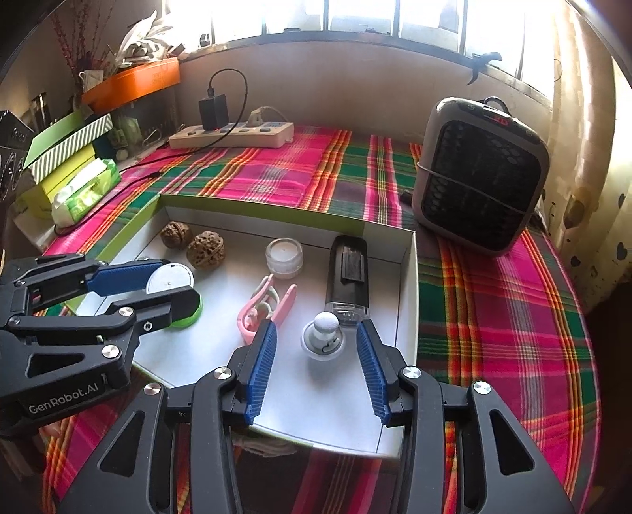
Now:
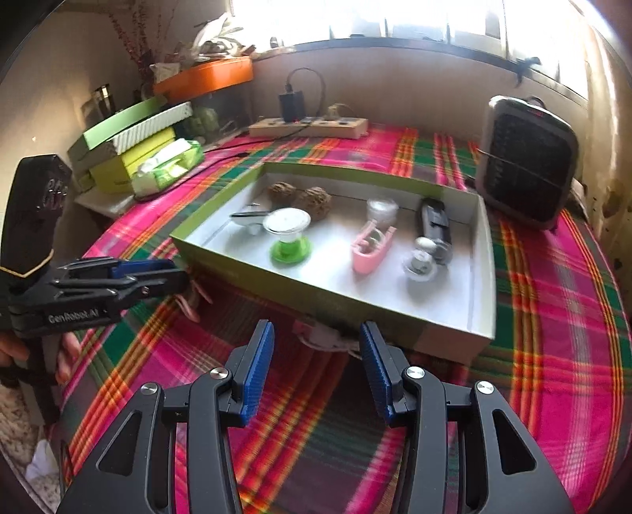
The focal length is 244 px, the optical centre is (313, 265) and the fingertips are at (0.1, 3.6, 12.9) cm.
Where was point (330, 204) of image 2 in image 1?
[225, 251]
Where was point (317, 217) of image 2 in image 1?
[210, 268]
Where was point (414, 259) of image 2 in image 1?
[313, 337]
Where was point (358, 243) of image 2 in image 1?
[245, 313]
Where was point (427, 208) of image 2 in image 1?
[342, 253]
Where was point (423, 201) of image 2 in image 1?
[339, 238]
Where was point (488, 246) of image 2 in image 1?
[417, 300]
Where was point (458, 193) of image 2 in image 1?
[385, 227]
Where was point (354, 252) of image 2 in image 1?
[239, 325]
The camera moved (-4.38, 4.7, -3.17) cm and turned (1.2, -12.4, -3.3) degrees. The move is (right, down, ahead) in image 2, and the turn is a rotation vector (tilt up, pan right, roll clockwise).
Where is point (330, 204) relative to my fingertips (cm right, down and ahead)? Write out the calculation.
Match in image 1: (225, 251)
Lens distortion: small
Corrected for the turn = (225, 251) rotated by (-1.2, 12.4, 3.3) degrees = (282, 253)
Shift in y = 253 - 204 = 49 px
Pixels from centre = 253 - 265 = -12 px
Depth = (focal length · move down - pixels from centre · move ahead) / shift = (244 · 4.7 - (-12) · (-3.17)) / 49 = (1146.8 - 38.04) / 49 = 1108.76 / 49 = 22.6 cm
Right of the camera = (x - centre x) · depth / focal length = (330 - 313) · 22.6 / 244 = 1.6 cm
Down from the camera = (y - centre y) · depth / focal length = (204 - 265) · 22.6 / 244 = -5.7 cm
From the fingertips = (right, down, depth) - fingertips = (1.6, -5.7, 22.6) - (0.1, 3.6, 12.9) = (1.5, -9.3, 9.7) cm
Between the fingers? no
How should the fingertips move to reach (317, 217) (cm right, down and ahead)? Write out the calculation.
Match in image 1: (210, 268)
Lens distortion: small
Corrected for the turn = (210, 268) rotated by (-1.2, 12.4, 3.3) degrees = (268, 269)
Shift in y = 269 - 217 = 52 px
Pixels from centre = 269 - 265 = 4 px
Depth = (focal length · move down - pixels from centre · move ahead) / shift = (244 · 4.7 - 4 · (-3.17)) / 52 = (1146.8 - (-12.68)) / 52 = 1159.48 / 52 = 22.3 cm
Right of the camera = (x - centre x) · depth / focal length = (317 - 313) · 22.3 / 244 = 0.4 cm
Down from the camera = (y - centre y) · depth / focal length = (217 - 265) · 22.3 / 244 = -4.4 cm
From the fingertips = (right, down, depth) - fingertips = (0.4, -4.4, 22.3) - (0.1, 3.6, 12.9) = (0.3, -8.0, 9.4) cm
Between the fingers? no
